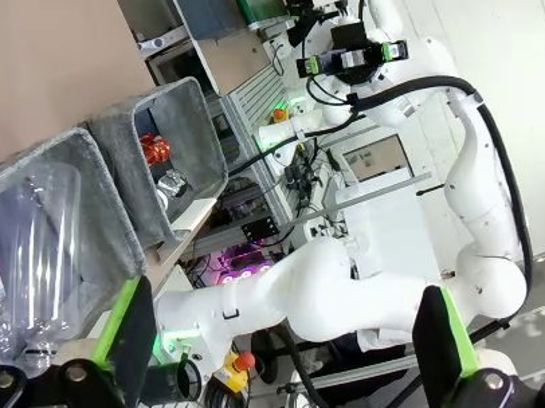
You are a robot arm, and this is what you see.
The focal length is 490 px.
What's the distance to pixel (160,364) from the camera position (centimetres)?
Roughly 91.1cm
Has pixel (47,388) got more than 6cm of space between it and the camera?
Yes
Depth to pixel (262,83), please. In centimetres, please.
Roughly 234.5cm
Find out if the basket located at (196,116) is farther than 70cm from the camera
Yes
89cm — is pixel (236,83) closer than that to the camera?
No
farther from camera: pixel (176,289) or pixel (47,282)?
Pixel (176,289)
